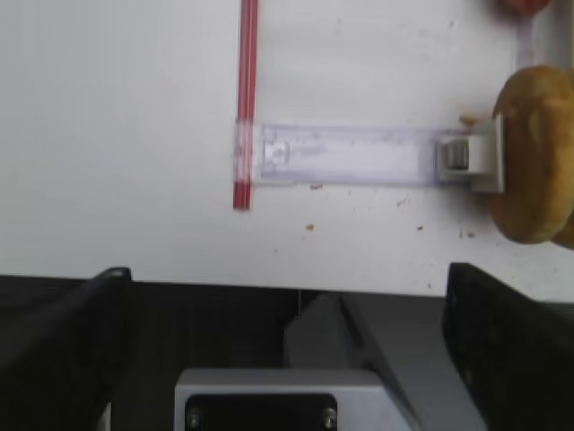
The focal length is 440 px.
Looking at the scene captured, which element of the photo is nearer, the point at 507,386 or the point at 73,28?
the point at 507,386

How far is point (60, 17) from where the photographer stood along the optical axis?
0.873ft

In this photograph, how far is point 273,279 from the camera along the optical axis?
10.53 inches

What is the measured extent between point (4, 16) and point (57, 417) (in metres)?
0.27

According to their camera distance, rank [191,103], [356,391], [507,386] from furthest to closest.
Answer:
[191,103]
[356,391]
[507,386]

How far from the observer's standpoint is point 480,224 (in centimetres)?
26.7

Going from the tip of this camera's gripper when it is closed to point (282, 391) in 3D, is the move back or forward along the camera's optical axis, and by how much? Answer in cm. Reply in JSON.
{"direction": "forward", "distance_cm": 11.7}

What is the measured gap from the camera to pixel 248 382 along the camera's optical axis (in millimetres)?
242

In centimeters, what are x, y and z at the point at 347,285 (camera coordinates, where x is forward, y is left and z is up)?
(26.8, -3.6, -5.5)

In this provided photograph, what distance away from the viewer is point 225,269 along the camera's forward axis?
0.876 feet

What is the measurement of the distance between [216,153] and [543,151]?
0.558ft

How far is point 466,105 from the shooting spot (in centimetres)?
26.7

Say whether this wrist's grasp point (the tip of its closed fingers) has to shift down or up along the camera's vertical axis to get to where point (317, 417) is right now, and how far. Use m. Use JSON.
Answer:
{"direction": "down", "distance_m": 0.086}

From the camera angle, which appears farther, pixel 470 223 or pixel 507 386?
pixel 470 223

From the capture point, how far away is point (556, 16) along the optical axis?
0.26 metres

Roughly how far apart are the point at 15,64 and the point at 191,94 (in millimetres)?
106

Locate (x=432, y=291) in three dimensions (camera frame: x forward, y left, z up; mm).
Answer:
(268, -88, -59)

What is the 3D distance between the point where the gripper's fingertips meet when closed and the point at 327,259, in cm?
14.8

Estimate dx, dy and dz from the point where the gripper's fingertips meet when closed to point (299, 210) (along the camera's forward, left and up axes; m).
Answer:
(0.146, -0.006, 0.018)

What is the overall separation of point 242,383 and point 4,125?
206 millimetres

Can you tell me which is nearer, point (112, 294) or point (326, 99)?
point (112, 294)

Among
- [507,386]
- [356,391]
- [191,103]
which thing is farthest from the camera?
[191,103]

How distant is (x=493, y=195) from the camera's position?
0.747ft

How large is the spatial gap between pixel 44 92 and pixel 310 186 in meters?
0.17

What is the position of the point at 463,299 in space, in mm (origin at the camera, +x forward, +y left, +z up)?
(109, -43, -26)

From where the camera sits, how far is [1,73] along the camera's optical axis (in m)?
0.27

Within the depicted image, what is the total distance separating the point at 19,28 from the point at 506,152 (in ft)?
0.93
